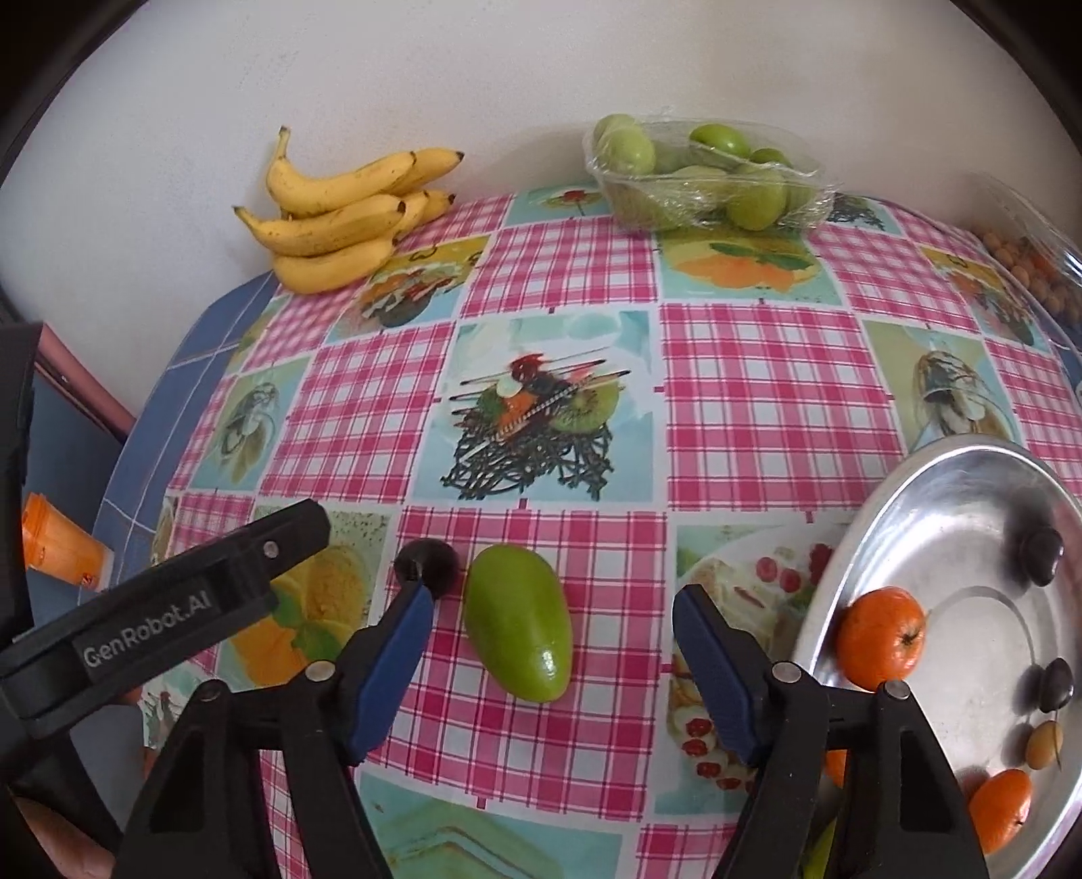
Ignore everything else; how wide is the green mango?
Around 0.036 m across.

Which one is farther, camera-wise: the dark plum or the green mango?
It would be the dark plum.

